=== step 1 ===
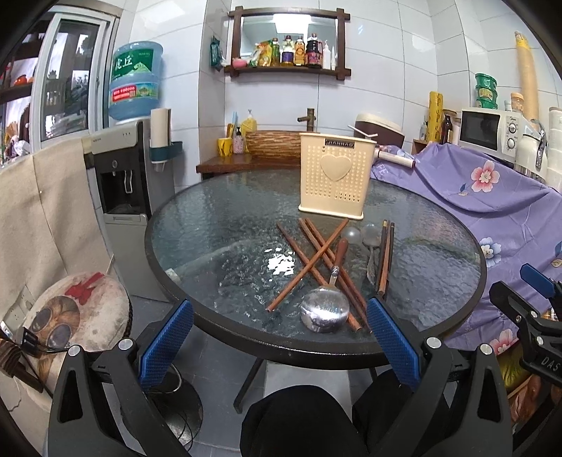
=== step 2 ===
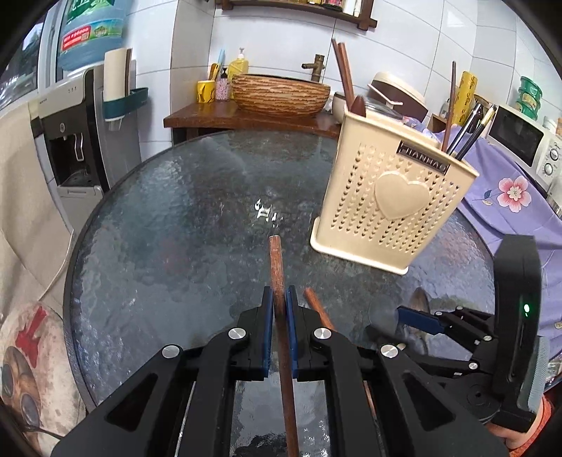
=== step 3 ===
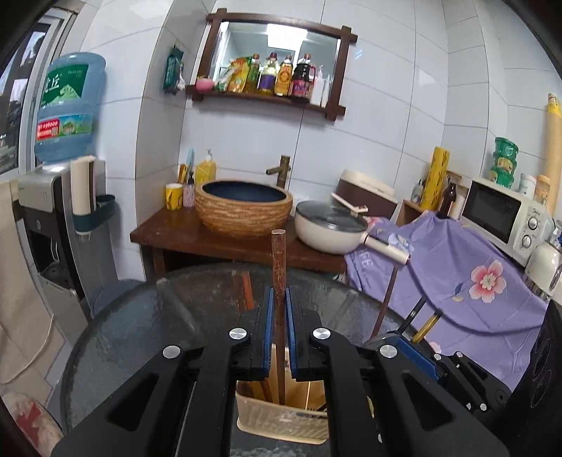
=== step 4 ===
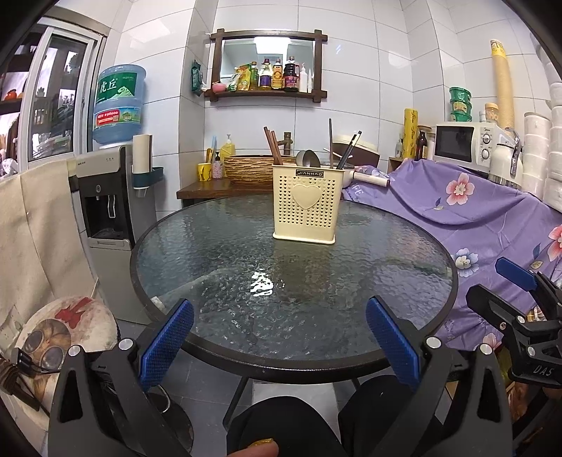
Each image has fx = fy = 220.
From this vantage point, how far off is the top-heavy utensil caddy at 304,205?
approx. 42.2 cm

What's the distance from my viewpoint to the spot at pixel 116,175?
approx. 67.1 cm

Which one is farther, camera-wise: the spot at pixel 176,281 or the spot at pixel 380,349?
the spot at pixel 176,281

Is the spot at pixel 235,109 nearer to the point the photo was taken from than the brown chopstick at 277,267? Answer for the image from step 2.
no

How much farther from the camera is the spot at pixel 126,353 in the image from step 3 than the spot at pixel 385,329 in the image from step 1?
18.5 cm

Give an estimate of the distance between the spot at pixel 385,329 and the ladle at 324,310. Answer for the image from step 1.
approx. 10.7 cm

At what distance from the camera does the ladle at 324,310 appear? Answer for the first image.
approx. 18.8 cm

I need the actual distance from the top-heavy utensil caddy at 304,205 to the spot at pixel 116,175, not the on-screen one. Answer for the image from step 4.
approx. 78.4 cm

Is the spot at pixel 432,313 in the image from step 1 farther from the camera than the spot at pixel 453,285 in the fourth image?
no

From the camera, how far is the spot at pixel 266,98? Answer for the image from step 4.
approx. 117.6 cm

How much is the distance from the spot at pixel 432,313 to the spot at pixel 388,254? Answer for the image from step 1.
approx. 10.7 cm

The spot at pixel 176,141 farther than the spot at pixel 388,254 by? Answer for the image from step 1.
approx. 60.6 cm

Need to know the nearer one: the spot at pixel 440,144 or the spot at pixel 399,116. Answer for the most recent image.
the spot at pixel 440,144

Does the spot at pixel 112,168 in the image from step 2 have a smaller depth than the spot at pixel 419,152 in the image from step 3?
yes

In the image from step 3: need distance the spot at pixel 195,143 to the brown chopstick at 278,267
approx. 105.7 cm

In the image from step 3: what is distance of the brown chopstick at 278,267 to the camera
approx. 11.5 cm

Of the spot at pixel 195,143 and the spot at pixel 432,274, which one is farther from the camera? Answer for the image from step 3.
the spot at pixel 195,143

